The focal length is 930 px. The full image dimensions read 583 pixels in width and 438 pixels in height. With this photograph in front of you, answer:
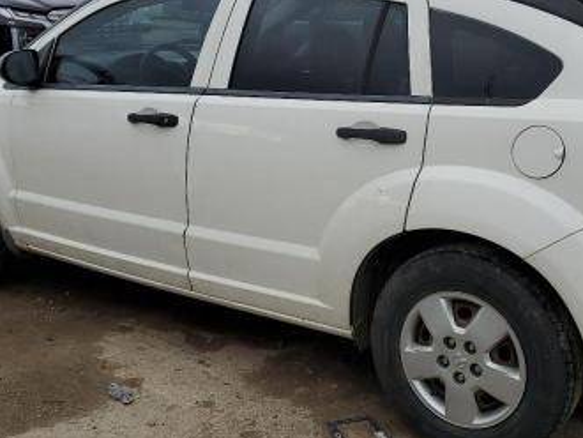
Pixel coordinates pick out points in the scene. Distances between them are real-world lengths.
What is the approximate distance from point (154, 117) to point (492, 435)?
183 cm

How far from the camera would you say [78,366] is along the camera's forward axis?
4.06m

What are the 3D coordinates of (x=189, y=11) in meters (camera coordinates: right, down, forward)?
(-0.42, -0.86, 3.88)

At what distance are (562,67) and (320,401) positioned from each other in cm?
165

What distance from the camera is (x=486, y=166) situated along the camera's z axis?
2.95m

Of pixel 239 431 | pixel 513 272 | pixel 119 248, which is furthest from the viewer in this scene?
pixel 119 248

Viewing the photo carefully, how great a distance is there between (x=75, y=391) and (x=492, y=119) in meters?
2.03

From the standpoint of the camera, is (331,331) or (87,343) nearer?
(331,331)

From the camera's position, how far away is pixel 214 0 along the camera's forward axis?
3.77m

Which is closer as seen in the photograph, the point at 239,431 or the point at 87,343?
the point at 239,431

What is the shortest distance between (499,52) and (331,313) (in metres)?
1.15

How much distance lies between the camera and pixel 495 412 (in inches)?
122

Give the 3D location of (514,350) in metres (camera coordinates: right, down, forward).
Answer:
(0.73, 0.43, 3.00)

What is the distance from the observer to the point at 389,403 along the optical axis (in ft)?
11.9

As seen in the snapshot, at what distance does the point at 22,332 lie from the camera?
443 centimetres

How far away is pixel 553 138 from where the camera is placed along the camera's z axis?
2.81 meters

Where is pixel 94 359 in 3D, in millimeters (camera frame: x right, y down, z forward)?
(-851, 609, 4131)

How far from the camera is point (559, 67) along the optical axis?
9.37 feet

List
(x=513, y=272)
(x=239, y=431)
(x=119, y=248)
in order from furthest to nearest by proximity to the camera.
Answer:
1. (x=119, y=248)
2. (x=239, y=431)
3. (x=513, y=272)

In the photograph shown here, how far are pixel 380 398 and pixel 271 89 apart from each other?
1.30 meters

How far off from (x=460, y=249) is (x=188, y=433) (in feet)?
4.08

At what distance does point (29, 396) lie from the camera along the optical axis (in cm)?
380
